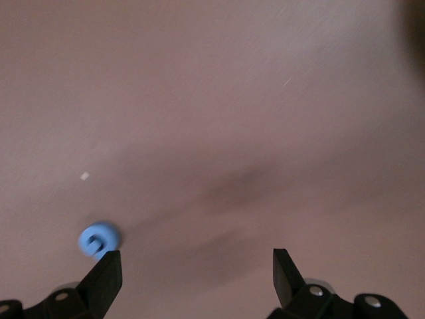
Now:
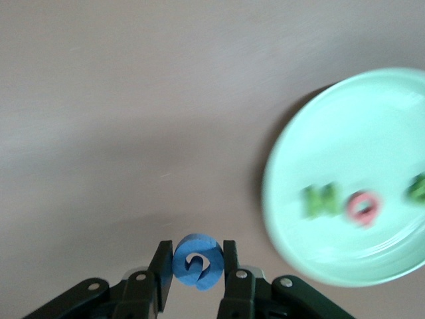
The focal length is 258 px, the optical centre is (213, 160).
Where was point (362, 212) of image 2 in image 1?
out of view
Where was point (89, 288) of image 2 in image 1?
on the gripper
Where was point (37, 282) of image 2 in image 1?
[138, 178]
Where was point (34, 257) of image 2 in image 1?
[132, 146]
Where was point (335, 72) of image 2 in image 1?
out of view
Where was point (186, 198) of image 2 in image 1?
[309, 42]
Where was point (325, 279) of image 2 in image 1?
out of view
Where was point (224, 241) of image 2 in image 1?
on the gripper
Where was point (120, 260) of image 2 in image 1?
[231, 139]
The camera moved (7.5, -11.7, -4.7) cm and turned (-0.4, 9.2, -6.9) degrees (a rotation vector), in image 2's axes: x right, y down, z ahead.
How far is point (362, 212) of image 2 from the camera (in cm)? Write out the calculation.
Same point in image 1: out of view, so can't triangulate
Depth by eye ≈ 25.2 cm
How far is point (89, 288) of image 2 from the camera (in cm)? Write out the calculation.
Same point in image 1: it moves with the camera, so can't triangulate
Depth by eye ≈ 10.6 cm
